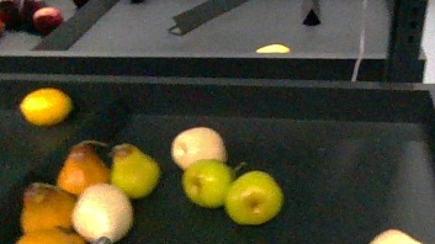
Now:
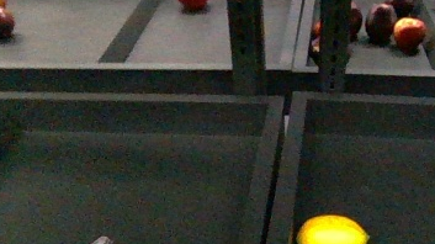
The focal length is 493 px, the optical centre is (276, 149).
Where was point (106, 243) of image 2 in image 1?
on the gripper
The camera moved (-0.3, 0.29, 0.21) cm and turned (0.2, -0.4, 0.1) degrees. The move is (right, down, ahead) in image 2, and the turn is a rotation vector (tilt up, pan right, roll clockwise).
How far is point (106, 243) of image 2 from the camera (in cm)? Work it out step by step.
In image 1: it moves with the camera, so can't triangulate
Depth ≈ 9.8 cm
